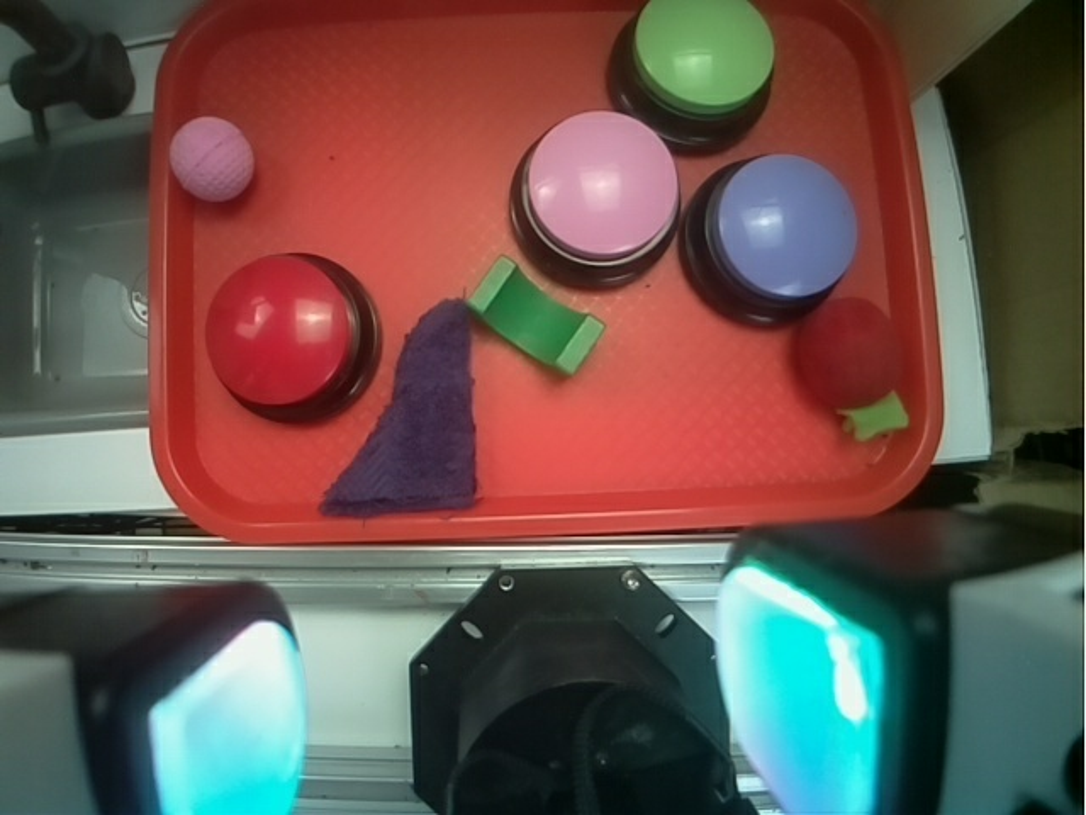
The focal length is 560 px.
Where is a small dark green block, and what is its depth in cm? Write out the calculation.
Position in the image: (535, 316)
Opposite edges: (482, 282), (588, 355)
Size in the image = sqrt((588 - 482)^2 + (355 - 282)^2) = 129 px
Physical size: about 6.0 cm
Distance = focal length * physical size / size in the image = 560 * 6.0 / 129 = 26.0 cm
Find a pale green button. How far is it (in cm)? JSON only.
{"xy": [699, 60], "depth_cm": 26.6}
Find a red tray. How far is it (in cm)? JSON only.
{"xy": [392, 101], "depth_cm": 29.3}
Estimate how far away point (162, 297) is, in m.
0.276
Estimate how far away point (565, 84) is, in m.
0.296
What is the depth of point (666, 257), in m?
0.291
